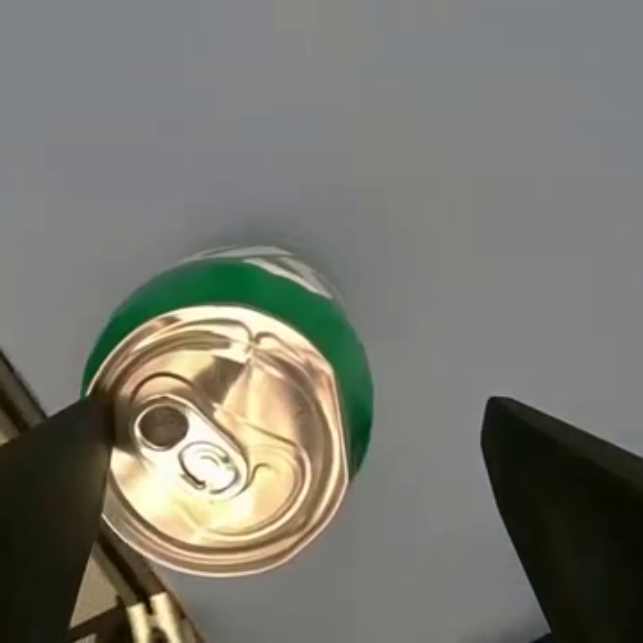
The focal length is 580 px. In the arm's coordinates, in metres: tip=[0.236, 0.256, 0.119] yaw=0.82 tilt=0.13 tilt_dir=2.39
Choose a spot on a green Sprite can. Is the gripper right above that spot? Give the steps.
Green Sprite can: at (229, 367)
Going straight down, the gripper lands at: (303, 423)
Offset right in the image ≈ -0.014 m
Offset up in the image ≈ 0.012 m
Image right, in the arm's axes = (cos(yaw), sin(yaw)) = (cos(0.82), sin(0.82)) = (0.682, 0.731)
Image up, in the arm's axes = (-sin(yaw), cos(yaw)) = (-0.731, 0.682)
Move = offset right · image right + offset up · image up = -0.014 · (0.682, 0.731) + 0.012 · (-0.731, 0.682) = (-0.018, -0.002) m
Target = tip + move = (0.236, 0.256) + (-0.018, -0.002) = (0.218, 0.254) m
Distance to move = √((-0.018)² + (-0.002)²) = 0.018 m
Lined up (within 0.02 m)? 0.018 < 0.02, so yes
